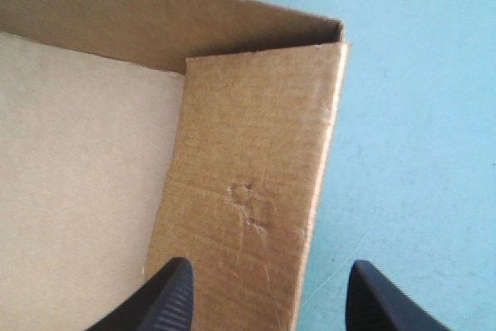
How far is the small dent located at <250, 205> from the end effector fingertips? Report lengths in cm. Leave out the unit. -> 6.2
